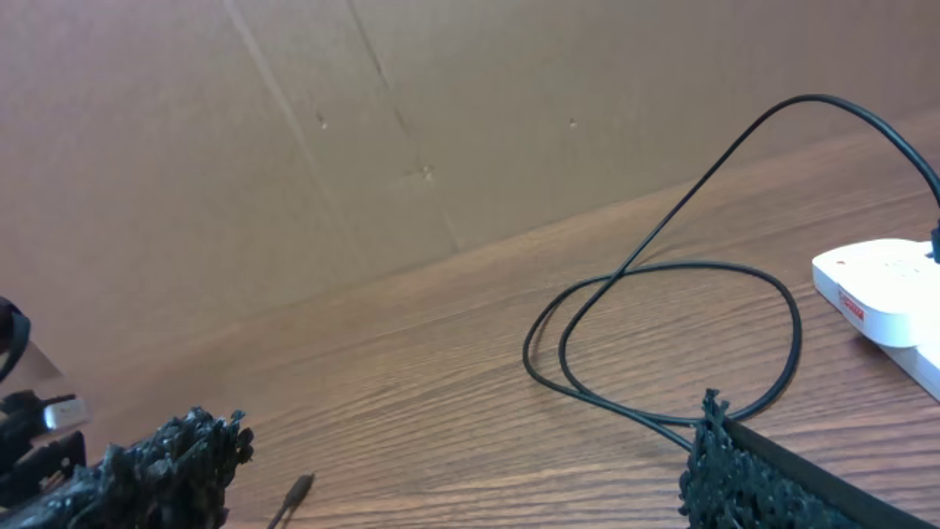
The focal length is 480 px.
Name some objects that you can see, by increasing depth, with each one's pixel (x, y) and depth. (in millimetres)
white plastic device: [889, 290]; 253 mm
black cable: [297, 492]; 366 mm

